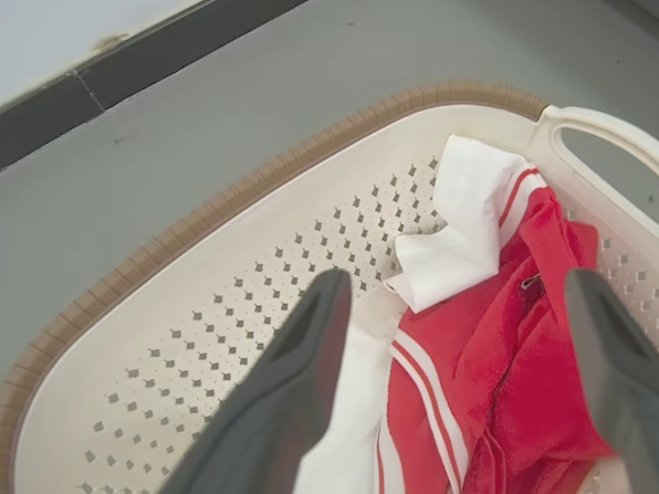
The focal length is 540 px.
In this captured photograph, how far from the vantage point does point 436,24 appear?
511 millimetres

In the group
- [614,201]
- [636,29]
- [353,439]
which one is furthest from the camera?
[636,29]

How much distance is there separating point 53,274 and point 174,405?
0.502 feet

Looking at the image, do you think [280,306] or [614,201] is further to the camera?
[280,306]

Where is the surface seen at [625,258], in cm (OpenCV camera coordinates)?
(13.7, 0.6, 23.1)

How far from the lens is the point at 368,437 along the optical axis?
34.2 centimetres

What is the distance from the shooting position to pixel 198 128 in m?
0.480

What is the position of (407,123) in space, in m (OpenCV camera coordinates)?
(0.039, -0.063, 0.273)

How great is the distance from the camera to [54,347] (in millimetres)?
258

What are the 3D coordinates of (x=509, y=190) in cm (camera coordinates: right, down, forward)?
(9.4, -3.0, 27.5)

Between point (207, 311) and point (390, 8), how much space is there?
1.202 ft

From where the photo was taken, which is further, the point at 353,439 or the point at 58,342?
the point at 353,439

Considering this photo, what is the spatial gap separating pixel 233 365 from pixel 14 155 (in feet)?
0.885

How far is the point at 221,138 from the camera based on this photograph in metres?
0.472

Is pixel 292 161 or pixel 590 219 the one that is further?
pixel 292 161

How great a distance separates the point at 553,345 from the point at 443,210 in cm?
10.2

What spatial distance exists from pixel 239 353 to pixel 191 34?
29.3 cm

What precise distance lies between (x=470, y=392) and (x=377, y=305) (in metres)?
0.100

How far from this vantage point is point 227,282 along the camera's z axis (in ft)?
0.999

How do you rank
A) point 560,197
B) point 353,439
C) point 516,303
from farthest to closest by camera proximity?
1. point 353,439
2. point 516,303
3. point 560,197

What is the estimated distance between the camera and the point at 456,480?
29.5 cm

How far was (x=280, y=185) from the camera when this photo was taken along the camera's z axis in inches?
10.85

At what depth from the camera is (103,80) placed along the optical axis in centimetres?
48.2
